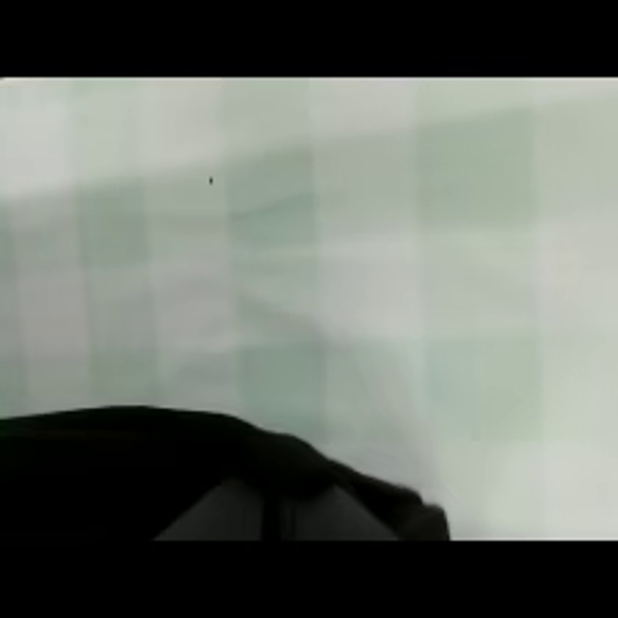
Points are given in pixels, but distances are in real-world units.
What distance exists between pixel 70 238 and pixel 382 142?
15.1 cm

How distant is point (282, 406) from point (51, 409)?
125 mm

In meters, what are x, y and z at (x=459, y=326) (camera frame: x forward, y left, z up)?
(0.235, -0.071, 0.006)

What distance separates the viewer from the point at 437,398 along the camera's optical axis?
0.790ft

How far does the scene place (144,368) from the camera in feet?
0.953

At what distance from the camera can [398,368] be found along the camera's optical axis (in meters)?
0.245

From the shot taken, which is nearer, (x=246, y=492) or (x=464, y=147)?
(x=246, y=492)

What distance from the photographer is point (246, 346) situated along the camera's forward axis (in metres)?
0.269

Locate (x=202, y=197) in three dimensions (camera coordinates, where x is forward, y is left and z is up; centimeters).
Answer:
(26.9, 2.8, 6.2)

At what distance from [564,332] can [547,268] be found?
2.3 cm

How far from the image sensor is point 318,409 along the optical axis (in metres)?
0.260

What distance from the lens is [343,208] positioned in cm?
24.8

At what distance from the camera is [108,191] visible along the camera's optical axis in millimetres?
287

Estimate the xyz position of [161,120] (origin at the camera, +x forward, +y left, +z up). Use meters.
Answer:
(0.274, 0.046, 0.097)

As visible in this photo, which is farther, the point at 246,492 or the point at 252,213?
the point at 252,213

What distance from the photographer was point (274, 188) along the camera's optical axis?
258mm

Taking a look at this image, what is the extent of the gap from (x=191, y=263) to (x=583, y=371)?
15.9 cm

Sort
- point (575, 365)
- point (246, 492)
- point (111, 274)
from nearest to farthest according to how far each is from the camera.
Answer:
point (246, 492) < point (575, 365) < point (111, 274)

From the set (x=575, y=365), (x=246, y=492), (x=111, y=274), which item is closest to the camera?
(x=246, y=492)

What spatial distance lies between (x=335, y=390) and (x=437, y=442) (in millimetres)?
44

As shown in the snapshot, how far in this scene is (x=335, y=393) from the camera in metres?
0.256

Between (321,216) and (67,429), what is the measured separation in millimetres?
160

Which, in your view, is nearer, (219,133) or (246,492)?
(246,492)
